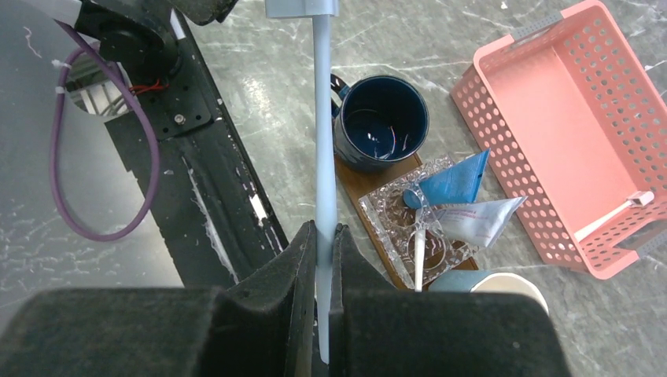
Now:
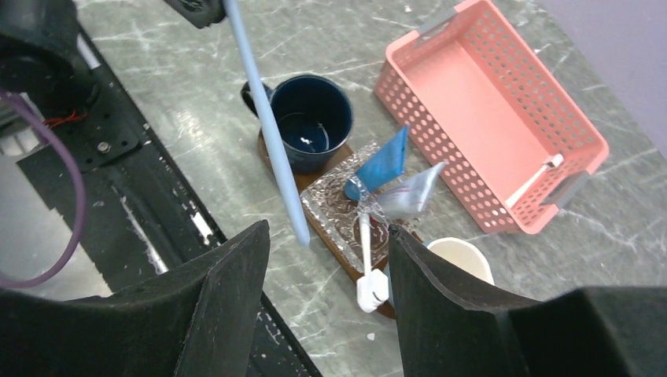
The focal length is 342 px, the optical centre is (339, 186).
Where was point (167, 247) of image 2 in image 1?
[224, 224]
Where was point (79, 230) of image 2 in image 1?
[151, 196]
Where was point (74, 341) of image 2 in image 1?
on the gripper
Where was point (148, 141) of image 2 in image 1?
[219, 118]
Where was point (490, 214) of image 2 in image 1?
[555, 246]
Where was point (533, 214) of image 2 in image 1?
[606, 256]
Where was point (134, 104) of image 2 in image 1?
[212, 78]
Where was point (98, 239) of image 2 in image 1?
[165, 206]
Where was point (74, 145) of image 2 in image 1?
[154, 113]
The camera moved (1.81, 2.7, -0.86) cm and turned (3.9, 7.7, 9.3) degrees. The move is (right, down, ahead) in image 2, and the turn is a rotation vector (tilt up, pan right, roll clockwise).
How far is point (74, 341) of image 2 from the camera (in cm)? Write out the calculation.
Same point in image 1: it moves with the camera, so can't triangulate
Estimated depth ≈ 4.5 cm
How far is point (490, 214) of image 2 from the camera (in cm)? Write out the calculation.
Same point in image 1: (555, 246)
Lens distortion: small
Without the rotation = (555, 246) rotated by (-3.9, -7.7, -9.3) degrees = (505, 235)
Disparity in y = 235 - 214 = 21 px
Pixels from centre = 235 - 186 = 49 px
Depth = (focal length × move down - pixels from centre × move ahead) / disparity = (342 × 2.7 - 49 × (-0.86)) / 21 = (923.4 - (-42.14)) / 21 = 965.54 / 21 = 46.0 cm
